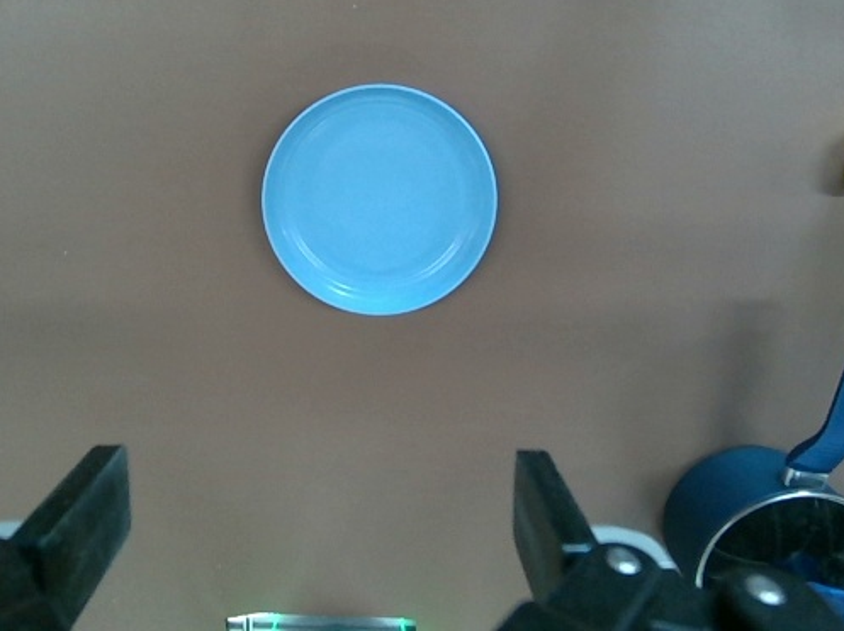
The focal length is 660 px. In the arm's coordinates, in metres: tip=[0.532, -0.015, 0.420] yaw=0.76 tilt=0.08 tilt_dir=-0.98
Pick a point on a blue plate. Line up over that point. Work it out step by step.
Blue plate: pixel (381, 201)
Spot straight below the gripper: (360, 201)
Error right in the image ~ 0.018 m
Error up in the image ~ 0.000 m
Image right, in the arm's axes = (cos(yaw), sin(yaw)) = (cos(0.76), sin(0.76)) = (0.725, 0.689)
Image up, in the arm's axes = (-sin(yaw), cos(yaw)) = (-0.689, 0.725)
Move = error right * image right + error up * image up = 0.018 * (0.725, 0.689) + 0.000 * (-0.689, 0.725) = (0.013, 0.012) m
New position = tip + move = (0.532, -0.015) + (0.013, 0.012) = (0.545, -0.003) m
Distance to move = sqrt(0.013**2 + 0.012**2) = 0.018 m
Lined up before moving (within 0.02 m)? 0.018 < 0.02, so yes
